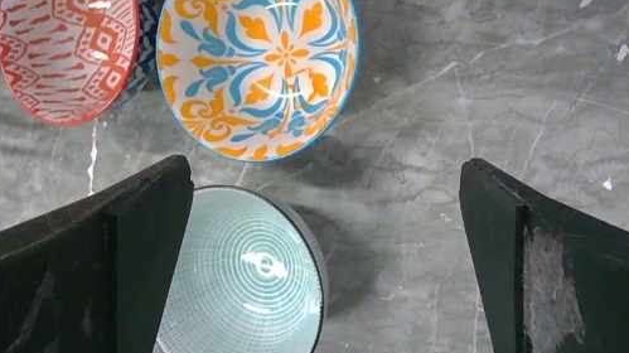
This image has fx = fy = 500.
* **the red-patterned bowl at <77, 15> depth along approach from the fingertips:** 7.3 inches
* **TCP to the teal bowl at <248, 293> along tool axis:** 0.9 inches
* **L/R of the red-patterned bowl at <77, 15> w.r.t. gripper:** left
* **the teal bowl at <248, 293> horizontal side vs hand:** left
